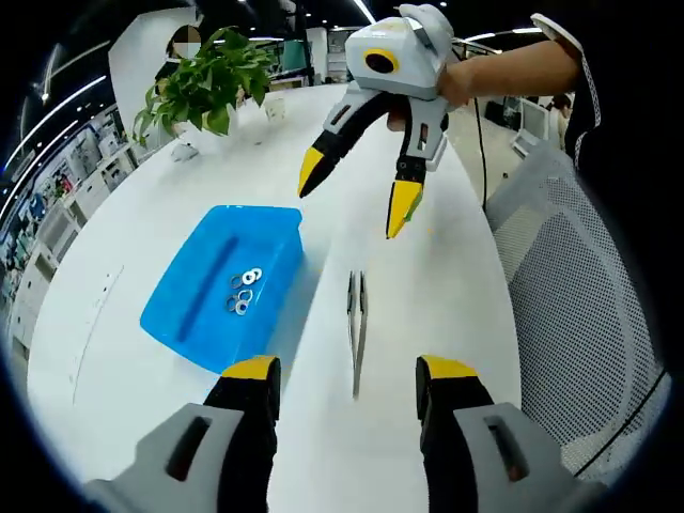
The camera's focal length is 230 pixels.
The point at column 347, row 78 or the container floor located at column 188, row 311: which one is farther away from the camera?
=> The point at column 347, row 78 is farther.
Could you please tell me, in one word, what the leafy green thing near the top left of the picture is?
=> Plant
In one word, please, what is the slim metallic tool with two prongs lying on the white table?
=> Tweezers
Tell me how far it is between the washers located at column 244, row 294 and the point at column 368, row 201.
=> roughly 20 cm
The tweezers located at column 361, row 332 — depth?
=> Its depth is about 19 cm.
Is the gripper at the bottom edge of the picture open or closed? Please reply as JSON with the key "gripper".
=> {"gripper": "open"}
What's the length of the vector from the tweezers located at column 361, row 332 to the point at column 158, row 307?
=> About 20 cm, straight-line.
